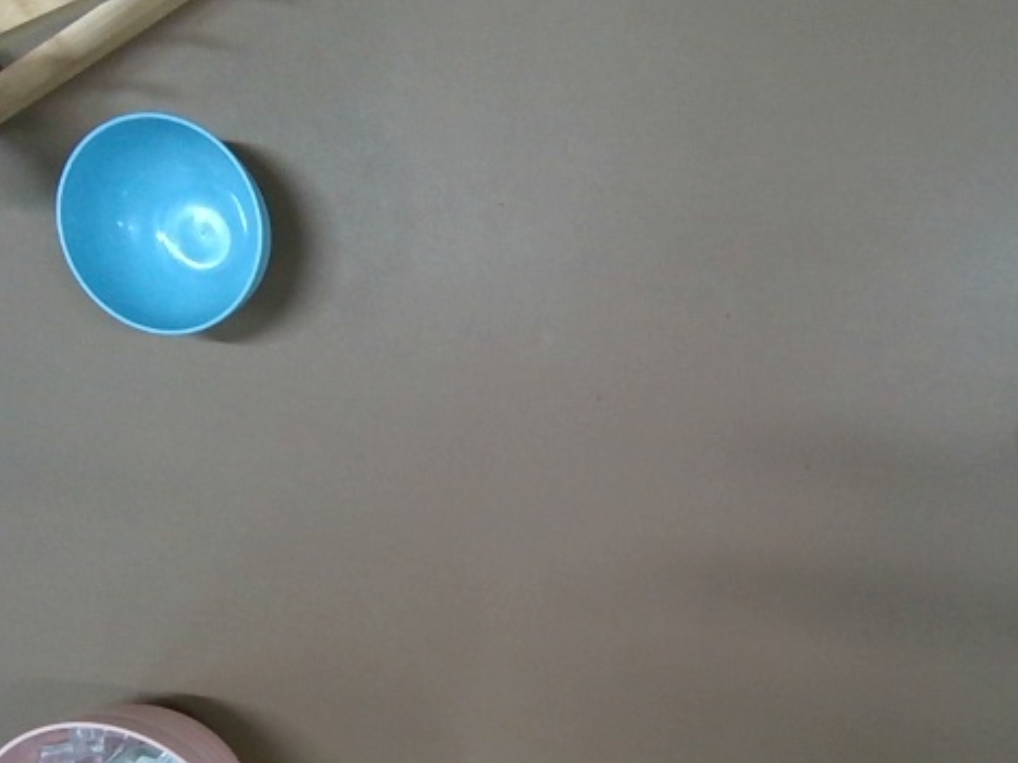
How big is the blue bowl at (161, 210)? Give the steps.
Actual span ≈ 13.4 cm
Edge pixels: (90, 295), (230, 154)
Span in the image = √((230 − 90)² + (295 − 154)²) = 199 px
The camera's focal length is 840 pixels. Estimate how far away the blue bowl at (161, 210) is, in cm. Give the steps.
Distance from the camera = focal length × actual span / span in the image = 840 × 13.4 / 199 = 56.6 cm
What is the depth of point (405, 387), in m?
0.602
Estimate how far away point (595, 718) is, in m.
0.653
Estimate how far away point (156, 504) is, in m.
0.627
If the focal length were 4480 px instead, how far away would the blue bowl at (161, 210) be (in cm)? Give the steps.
Distance from the camera = focal length × actual span / span in the image = 4480 × 13.4 / 199 = 301.7 cm
